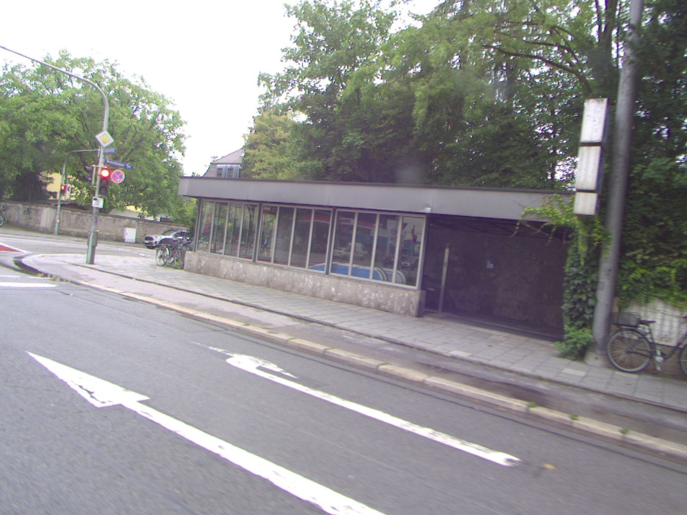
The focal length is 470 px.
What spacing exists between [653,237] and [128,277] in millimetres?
12809

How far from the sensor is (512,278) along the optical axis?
1378cm

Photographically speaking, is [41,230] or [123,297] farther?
[41,230]

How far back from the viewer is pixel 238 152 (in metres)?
62.6

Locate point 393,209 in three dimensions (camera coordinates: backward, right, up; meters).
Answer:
(-11.15, 1.20, 1.09)

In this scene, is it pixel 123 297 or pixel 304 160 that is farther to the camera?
pixel 304 160

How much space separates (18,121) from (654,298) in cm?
3465

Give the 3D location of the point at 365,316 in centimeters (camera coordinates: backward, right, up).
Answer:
(-1069, 51, -128)

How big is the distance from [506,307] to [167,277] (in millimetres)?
10039

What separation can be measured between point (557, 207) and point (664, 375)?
3408 mm

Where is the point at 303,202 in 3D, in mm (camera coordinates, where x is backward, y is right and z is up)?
(-12821, -1046, 1418)

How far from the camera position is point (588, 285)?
8.43 meters

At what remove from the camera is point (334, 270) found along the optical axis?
1317 centimetres

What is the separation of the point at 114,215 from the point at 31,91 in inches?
421

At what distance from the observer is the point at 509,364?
7.50 m

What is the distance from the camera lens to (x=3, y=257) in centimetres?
1532

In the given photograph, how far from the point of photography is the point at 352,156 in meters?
15.2

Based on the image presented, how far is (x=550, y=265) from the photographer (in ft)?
43.2

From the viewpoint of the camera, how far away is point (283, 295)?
12810 millimetres

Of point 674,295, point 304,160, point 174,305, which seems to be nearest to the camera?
point 674,295

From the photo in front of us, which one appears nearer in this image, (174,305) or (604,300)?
(604,300)

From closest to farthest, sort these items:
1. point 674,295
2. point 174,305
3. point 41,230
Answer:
point 674,295 → point 174,305 → point 41,230

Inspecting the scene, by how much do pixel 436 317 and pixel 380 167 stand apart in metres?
6.67
